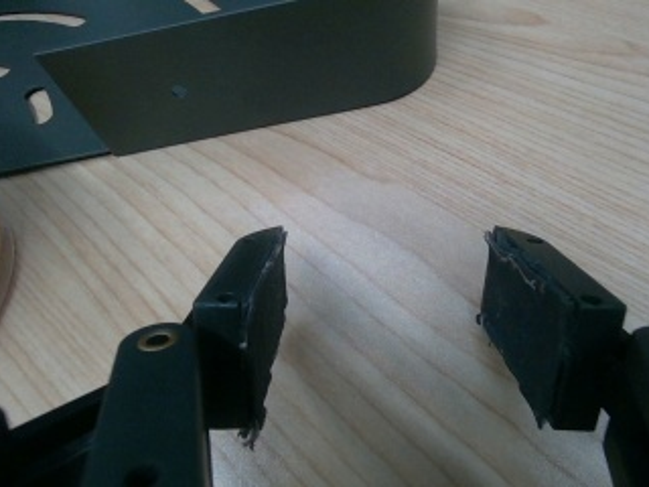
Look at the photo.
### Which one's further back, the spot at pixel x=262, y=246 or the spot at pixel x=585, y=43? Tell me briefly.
Farther: the spot at pixel x=585, y=43

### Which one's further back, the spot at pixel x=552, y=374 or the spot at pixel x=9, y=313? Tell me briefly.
Farther: the spot at pixel x=9, y=313

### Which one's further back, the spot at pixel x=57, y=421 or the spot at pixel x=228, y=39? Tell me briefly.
Farther: the spot at pixel x=228, y=39

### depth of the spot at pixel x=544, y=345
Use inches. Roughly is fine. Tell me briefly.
3 inches or so.

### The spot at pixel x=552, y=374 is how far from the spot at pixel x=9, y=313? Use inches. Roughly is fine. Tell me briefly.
~6 inches

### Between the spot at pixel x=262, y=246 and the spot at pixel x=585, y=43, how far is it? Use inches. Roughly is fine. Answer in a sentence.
I get 6 inches.

